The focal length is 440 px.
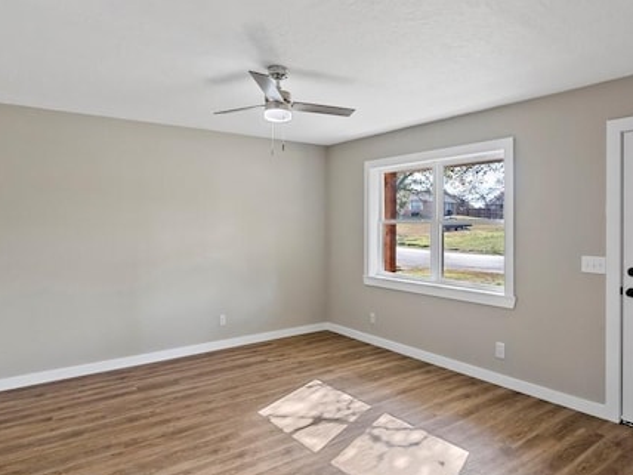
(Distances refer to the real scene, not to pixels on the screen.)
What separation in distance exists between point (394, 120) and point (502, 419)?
2.92 metres

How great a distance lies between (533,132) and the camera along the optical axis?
11.7 feet

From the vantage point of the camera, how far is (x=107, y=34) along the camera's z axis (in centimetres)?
258

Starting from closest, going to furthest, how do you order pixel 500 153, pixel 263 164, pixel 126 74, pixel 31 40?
pixel 31 40 → pixel 126 74 → pixel 500 153 → pixel 263 164

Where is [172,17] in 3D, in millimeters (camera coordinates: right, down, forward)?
(-734, -1143, 2317)

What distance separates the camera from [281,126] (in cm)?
495

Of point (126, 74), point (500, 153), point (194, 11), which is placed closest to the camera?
point (194, 11)

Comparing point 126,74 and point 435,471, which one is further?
point 126,74

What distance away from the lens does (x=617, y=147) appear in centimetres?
298

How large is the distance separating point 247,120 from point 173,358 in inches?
106

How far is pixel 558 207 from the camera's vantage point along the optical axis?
134 inches

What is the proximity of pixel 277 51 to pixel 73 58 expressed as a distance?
1.35 meters

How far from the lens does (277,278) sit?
18.9ft

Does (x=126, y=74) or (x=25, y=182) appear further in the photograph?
(x=25, y=182)

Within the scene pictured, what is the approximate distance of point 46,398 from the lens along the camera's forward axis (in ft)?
13.3

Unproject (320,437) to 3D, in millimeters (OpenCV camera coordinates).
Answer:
(42, 1375, 3104)

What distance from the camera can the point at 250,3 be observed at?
213 centimetres

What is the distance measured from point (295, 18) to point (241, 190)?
11.0 feet

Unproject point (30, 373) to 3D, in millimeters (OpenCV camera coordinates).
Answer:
(-2585, 1235, 4380)

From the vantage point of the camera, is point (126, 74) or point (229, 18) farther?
point (126, 74)

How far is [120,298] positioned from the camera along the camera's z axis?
477cm

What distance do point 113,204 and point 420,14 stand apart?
3721 millimetres

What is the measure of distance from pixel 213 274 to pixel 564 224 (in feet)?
12.4
